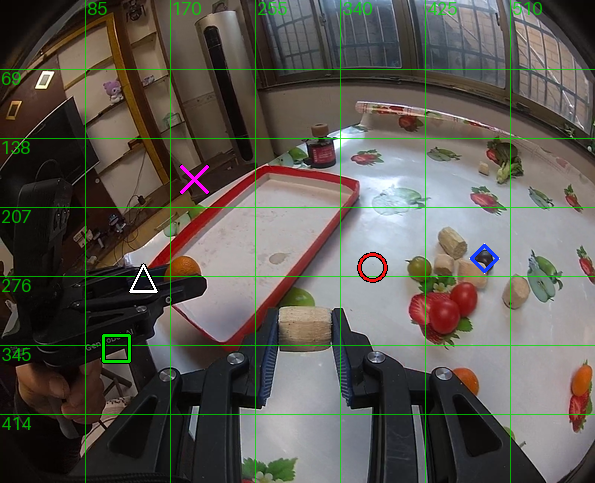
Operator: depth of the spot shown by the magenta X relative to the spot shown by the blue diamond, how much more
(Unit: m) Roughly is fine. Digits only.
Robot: 1.15
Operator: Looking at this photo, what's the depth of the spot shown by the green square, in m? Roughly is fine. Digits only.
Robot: 0.09
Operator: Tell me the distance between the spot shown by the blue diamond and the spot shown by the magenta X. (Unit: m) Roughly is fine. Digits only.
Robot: 1.58
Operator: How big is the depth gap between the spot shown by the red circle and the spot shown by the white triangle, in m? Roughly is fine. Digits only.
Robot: 0.09
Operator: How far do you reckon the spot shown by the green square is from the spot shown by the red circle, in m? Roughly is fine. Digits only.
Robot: 0.26
